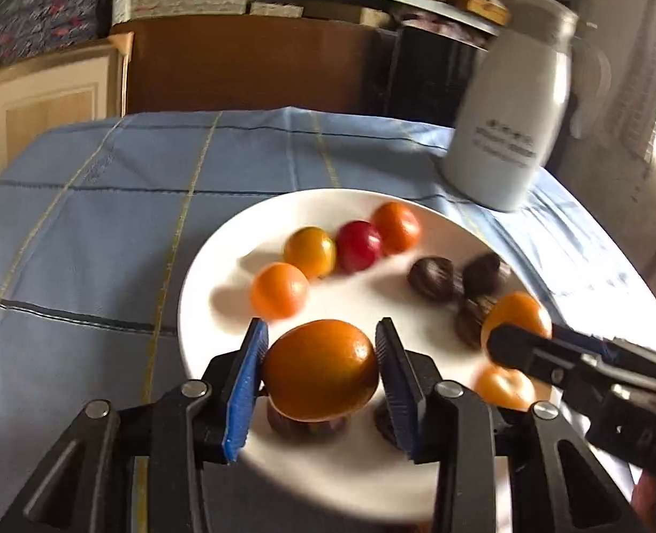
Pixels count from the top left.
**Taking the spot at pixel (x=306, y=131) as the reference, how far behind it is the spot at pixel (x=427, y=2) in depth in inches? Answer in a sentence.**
Relative to the spot at pixel (x=306, y=131), the spot at pixel (x=427, y=2) is further back by 15.1 in.

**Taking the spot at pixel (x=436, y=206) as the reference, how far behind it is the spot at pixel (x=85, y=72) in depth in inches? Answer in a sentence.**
Relative to the spot at pixel (x=436, y=206), the spot at pixel (x=85, y=72) is further back by 12.3 in.

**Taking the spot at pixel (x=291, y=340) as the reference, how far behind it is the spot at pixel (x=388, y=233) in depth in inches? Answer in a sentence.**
Relative to the spot at pixel (x=291, y=340), the spot at pixel (x=388, y=233) is further back by 5.8 in.

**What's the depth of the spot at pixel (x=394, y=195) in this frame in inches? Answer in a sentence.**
The photo places the spot at pixel (x=394, y=195) at a depth of 14.6 in.

